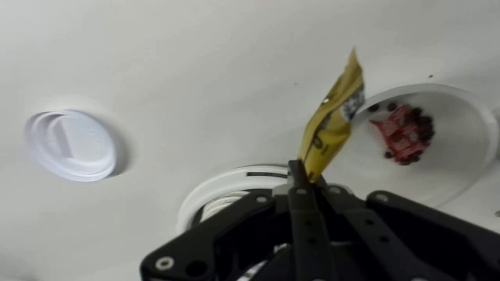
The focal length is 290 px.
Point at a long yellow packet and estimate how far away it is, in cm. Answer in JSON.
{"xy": [327, 133], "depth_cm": 13.5}
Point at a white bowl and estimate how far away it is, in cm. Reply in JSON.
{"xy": [431, 180], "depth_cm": 33.7}
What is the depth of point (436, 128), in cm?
29.6
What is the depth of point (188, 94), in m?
0.29
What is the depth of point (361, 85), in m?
0.13
